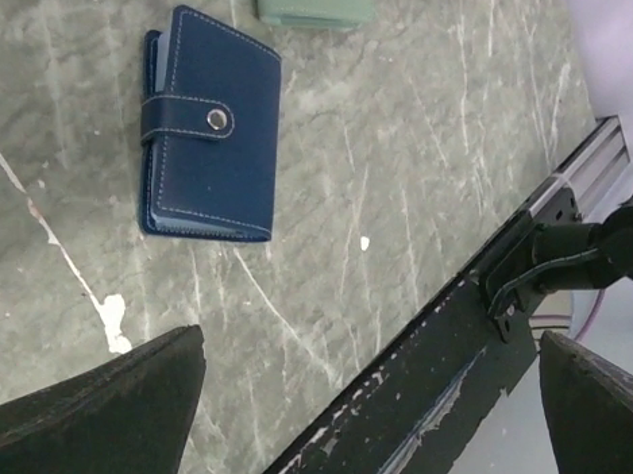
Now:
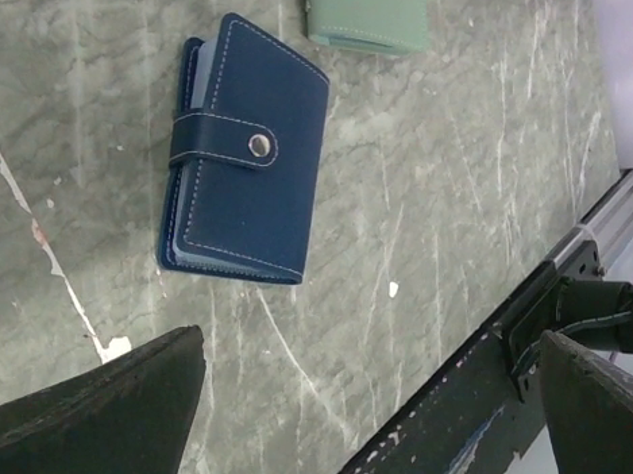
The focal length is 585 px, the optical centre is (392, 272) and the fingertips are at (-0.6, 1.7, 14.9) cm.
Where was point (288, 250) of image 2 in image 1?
[254, 210]
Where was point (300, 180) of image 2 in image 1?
[258, 147]
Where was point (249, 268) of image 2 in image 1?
[221, 228]
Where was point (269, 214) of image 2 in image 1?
[232, 179]
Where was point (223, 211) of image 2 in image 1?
[191, 179]
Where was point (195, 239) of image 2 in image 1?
[168, 205]
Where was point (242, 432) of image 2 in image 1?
[232, 374]
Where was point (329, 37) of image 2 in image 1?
[280, 17]
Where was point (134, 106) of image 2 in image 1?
[105, 95]
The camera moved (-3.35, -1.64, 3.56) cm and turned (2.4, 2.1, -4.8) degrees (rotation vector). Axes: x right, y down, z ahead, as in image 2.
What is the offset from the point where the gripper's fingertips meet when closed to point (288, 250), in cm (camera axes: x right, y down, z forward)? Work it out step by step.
In image 1: (254, 210)
Lens distortion: small
Corrected for the turn = (254, 210) rotated by (-2.4, -2.1, 4.8) degrees = (236, 222)
Disparity in x = 236 − 288 = -52 px
Pixels from centre = 236 − 392 = -156 px
Depth = (focal length × move right − pixels from centre × move ahead) / disparity = (585 × (-3.35) − (-156) × 3.56) / (-52) = (-1959.75 − (-555.36)) / (-52) = -1404.39 / (-52) = 27.0 cm
Right of the camera = (x − centre x) × depth / focal length = (288 − 392) × 27.0 / 585 = -4.8 cm
Down from the camera = (y − centre y) × depth / focal length = (250 − 272) × 27.0 / 585 = -1.0 cm
From the fingertips = (right, down, depth) − fingertips = (-4.8, -1.0, 27.0) − (-0.6, 1.7, 14.9) = (-4.2, -2.7, 12.1) cm
If I closed now, would that point be between the fingertips? no
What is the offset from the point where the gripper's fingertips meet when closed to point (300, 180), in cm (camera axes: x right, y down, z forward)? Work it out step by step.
In image 1: (258, 147)
Lens distortion: small
Corrected for the turn = (258, 147) rotated by (-2.4, -2.1, 4.8) degrees = (246, 160)
Disparity in x = 246 − 300 = -54 px
Pixels from centre = 246 − 392 = -146 px
Depth = (focal length × move right − pixels from centre × move ahead) / disparity = (585 × (-3.35) − (-146) × 3.56) / (-54) = (-1959.75 − (-519.76)) / (-54) = -1439.99 / (-54) = 26.7 cm
Right of the camera = (x − centre x) × depth / focal length = (300 − 392) × 26.7 / 585 = -4.2 cm
Down from the camera = (y − centre y) × depth / focal length = (180 − 272) × 26.7 / 585 = -4.2 cm
From the fingertips = (right, down, depth) − fingertips = (-4.2, -4.2, 26.7) − (-0.6, 1.7, 14.9) = (-3.6, -5.9, 11.8) cm
If I closed now, would that point be between the fingertips? no
